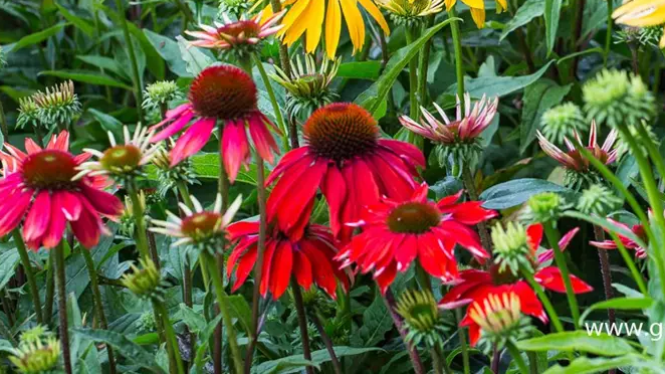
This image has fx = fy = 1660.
[request] how wide would u say the magenta coneflower at (342, 170) is
[reply] 3.0 in
[request] how wide would u say the coneflower center disc at (341, 131) is
[reply] 1.5 in
[request] What's the z-distance of the green stem at (118, 8) from the camera?
[reply] 45.3 in
